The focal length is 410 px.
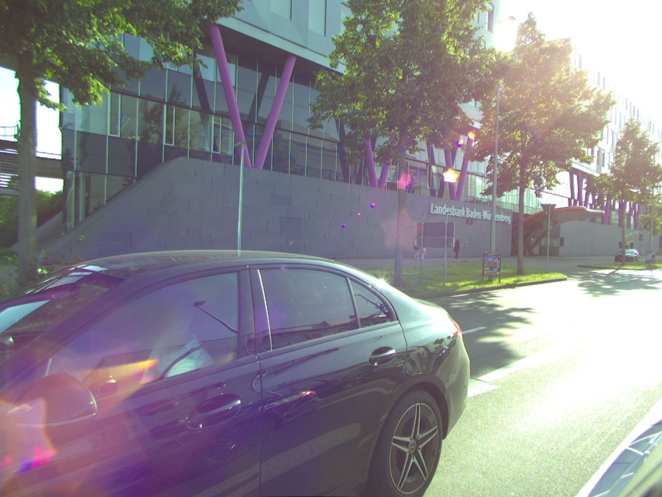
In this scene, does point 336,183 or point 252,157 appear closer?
point 252,157

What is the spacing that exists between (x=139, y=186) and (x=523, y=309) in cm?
1624

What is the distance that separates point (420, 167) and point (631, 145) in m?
16.3

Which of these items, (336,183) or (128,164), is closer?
(128,164)

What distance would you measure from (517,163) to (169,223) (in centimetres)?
1866

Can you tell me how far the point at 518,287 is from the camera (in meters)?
15.2

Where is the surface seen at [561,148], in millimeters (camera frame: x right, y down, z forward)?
(9553, -4000, 17569)

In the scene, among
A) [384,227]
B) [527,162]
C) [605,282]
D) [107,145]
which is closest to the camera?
[605,282]

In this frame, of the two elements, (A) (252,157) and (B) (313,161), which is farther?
(B) (313,161)

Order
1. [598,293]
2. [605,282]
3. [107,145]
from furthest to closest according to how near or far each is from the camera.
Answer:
[107,145], [605,282], [598,293]

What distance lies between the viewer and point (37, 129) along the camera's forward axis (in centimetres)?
706

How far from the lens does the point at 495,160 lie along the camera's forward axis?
20.4 m

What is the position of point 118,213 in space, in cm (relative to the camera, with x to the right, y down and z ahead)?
(-937, -150, 1758)

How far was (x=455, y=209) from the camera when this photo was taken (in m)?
36.4

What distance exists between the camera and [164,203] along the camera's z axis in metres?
19.0

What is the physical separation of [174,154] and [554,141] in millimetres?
18066

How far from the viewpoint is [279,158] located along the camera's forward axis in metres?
25.8

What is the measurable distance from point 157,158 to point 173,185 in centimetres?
273

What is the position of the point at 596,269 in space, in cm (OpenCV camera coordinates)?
(1619, 124, 2613)

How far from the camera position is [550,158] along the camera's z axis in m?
20.8

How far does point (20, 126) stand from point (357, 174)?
25.0m

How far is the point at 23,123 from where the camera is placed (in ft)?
22.4

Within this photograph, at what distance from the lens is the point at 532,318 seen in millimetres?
8838
